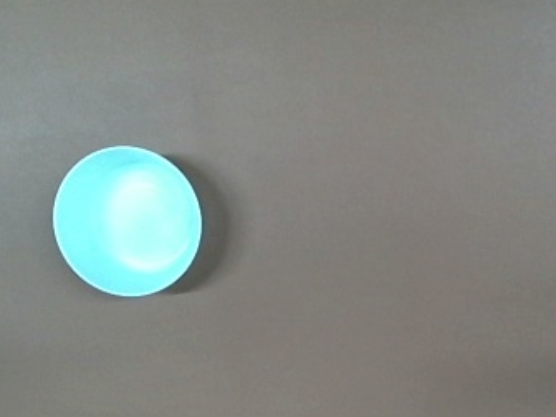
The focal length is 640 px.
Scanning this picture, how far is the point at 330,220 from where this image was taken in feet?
1.790

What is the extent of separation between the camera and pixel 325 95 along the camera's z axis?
1.772ft

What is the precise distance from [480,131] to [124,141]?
0.298m

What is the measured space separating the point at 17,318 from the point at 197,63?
10.81 inches

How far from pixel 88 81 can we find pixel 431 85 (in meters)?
0.285

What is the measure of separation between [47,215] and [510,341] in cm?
41.6

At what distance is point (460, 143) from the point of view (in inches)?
20.85

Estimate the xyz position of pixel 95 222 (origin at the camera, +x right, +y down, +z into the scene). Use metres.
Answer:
(-0.153, 0.013, 0.555)

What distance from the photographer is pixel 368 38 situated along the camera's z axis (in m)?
0.534

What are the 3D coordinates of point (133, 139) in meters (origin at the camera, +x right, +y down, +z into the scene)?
(-0.121, -0.056, 0.560)

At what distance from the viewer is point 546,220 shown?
52.5 cm

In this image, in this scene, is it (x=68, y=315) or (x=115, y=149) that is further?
(x=68, y=315)

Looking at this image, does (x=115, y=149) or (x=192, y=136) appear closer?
(x=115, y=149)

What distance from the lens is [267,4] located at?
21.31 inches

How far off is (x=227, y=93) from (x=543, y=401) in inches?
15.00

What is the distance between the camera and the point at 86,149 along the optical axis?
0.565 meters

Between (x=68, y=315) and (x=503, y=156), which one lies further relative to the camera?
(x=68, y=315)

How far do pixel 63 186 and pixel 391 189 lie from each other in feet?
0.870

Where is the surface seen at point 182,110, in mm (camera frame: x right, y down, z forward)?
(-78, -81, 554)

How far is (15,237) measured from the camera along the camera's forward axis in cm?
57.7

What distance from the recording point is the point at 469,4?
0.523 m
